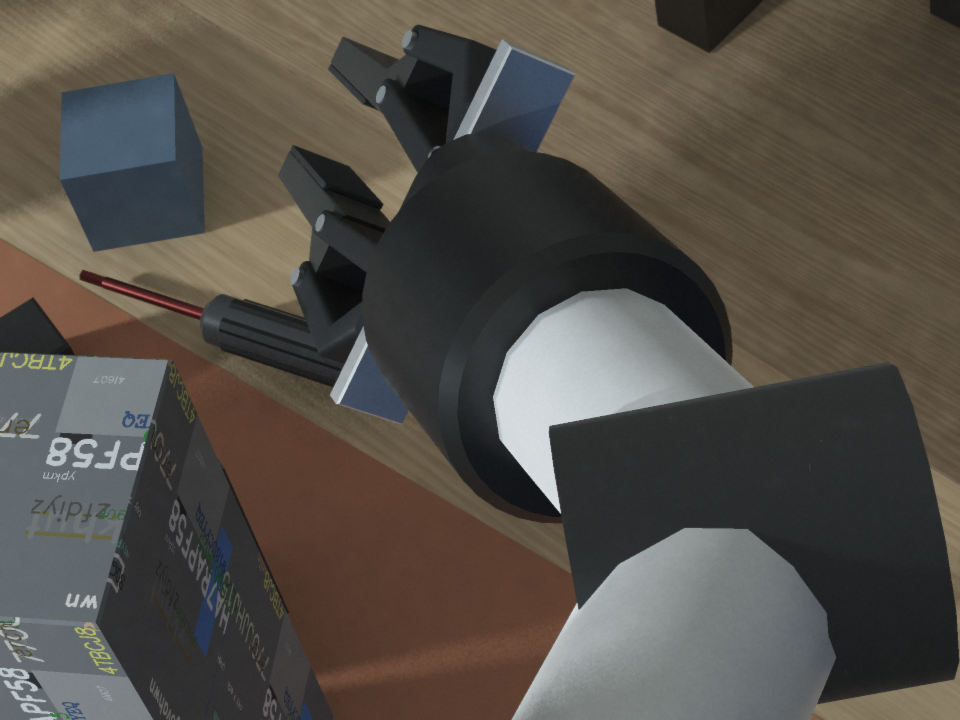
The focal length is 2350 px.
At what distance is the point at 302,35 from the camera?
209.8cm

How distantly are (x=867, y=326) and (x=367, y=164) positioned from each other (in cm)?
102.1

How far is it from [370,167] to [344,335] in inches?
12.44

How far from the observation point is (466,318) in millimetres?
462

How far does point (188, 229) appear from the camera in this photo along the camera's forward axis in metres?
0.856

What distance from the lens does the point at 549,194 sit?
48.4cm

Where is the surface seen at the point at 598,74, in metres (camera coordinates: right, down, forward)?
(0.102, -0.245, 2.018)

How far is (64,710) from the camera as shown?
56.2 cm

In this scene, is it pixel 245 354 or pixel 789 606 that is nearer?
pixel 789 606

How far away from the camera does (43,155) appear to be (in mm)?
893

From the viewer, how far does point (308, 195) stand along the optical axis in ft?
1.974

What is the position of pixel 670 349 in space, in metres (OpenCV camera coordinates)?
(0.036, -0.002, 0.442)

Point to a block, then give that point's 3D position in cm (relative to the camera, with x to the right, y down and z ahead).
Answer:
[132,162], at (-12.2, -6.9, 82.8)

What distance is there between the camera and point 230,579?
0.612 meters

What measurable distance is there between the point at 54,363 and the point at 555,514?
14.6 cm

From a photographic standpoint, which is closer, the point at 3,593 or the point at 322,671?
the point at 3,593

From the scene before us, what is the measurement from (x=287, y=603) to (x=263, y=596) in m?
0.123
